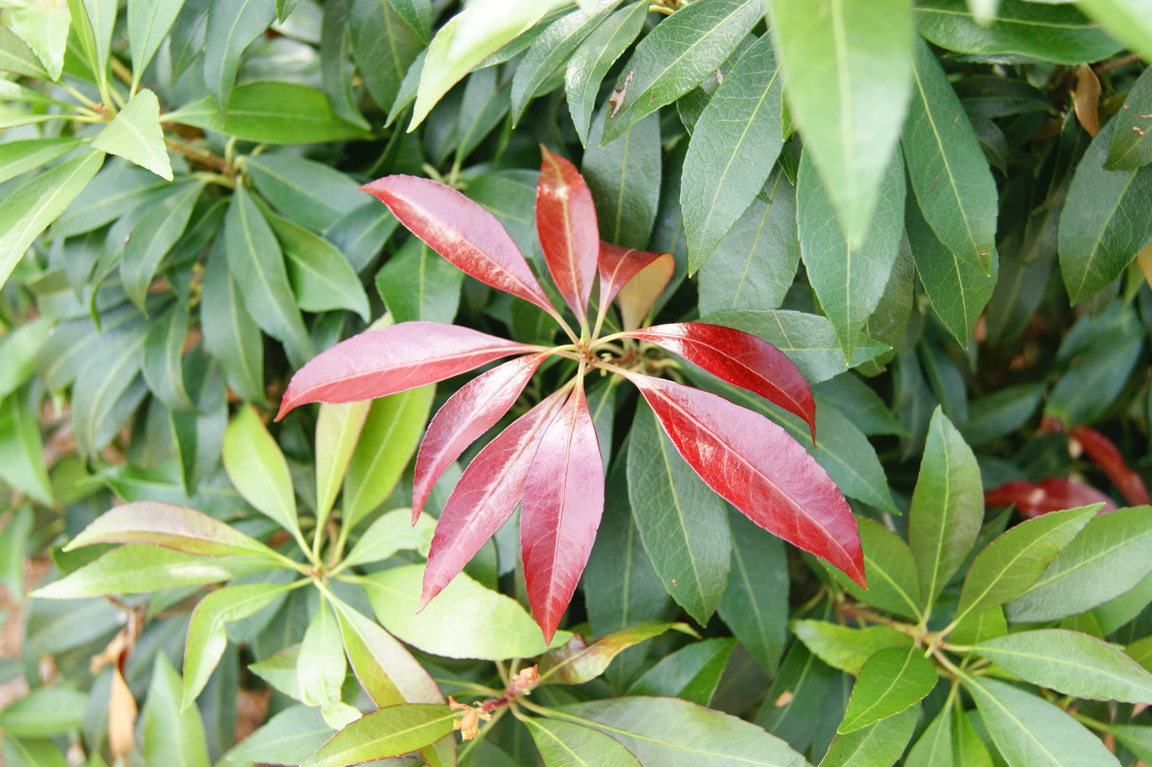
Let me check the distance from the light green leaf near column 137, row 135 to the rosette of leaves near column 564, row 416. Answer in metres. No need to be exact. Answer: Just about 0.14m.
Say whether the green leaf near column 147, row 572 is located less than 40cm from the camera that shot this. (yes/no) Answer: yes
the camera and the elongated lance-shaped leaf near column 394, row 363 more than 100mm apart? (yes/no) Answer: yes
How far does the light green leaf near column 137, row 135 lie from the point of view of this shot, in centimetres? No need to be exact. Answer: It's roughly 22cm from the lens.
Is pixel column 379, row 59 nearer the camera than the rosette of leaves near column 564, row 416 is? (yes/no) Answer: no
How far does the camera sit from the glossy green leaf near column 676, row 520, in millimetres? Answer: 241mm from the camera.
